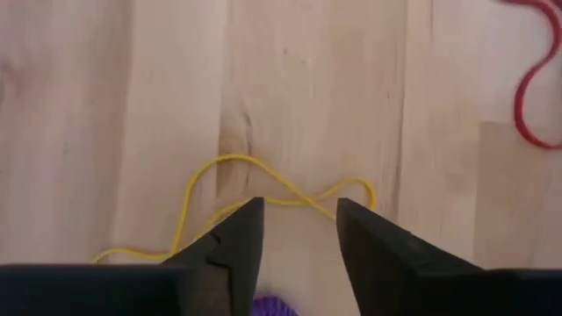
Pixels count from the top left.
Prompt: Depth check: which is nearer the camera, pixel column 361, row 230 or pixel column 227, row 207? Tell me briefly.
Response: Going with pixel column 361, row 230.

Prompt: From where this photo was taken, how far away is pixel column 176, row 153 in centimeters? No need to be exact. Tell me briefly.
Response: 13 centimeters.

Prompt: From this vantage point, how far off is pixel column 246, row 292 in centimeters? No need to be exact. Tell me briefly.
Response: It's 8 centimeters away.

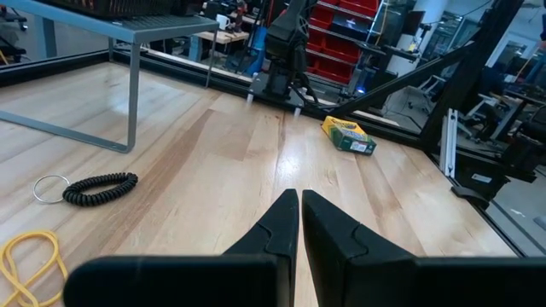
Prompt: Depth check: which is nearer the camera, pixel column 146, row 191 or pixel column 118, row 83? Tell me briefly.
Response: Going with pixel column 146, row 191.

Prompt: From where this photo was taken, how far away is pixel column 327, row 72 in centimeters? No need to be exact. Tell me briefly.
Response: 391 centimeters.

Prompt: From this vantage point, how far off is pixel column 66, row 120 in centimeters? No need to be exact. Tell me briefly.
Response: It's 35 centimeters away.

